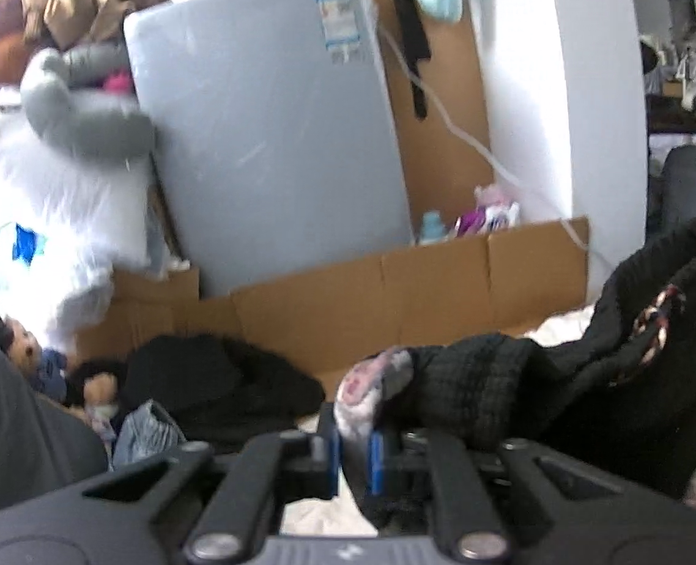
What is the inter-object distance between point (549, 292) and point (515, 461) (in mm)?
899

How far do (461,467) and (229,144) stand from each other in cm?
77.5

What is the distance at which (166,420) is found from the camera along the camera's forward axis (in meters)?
0.63

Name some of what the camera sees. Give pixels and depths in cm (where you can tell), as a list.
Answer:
- garment (483,382)
- patterned drawstring (657,324)
- grey-blue washing machine (268,132): 76.5 cm
- low cardboard wall (415,277): 86.2 cm

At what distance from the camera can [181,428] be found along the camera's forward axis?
2.132ft

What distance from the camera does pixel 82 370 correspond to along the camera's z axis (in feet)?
2.52

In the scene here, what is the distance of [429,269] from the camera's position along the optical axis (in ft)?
2.81

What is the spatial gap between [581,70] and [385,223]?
0.51 meters

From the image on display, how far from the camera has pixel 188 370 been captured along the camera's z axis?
29.60 inches

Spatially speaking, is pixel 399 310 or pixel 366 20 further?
pixel 399 310

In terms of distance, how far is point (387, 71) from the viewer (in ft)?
3.19

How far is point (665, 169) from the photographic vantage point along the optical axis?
1.08m

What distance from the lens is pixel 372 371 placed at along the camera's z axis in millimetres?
118

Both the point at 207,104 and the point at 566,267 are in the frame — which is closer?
the point at 207,104

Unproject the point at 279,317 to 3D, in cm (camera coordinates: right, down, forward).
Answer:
(-13.4, 6.7, 87.1)

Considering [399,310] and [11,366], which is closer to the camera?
[11,366]

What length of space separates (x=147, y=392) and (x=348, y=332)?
0.40 m

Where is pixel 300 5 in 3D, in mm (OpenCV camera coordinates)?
(-83, -489, 686)
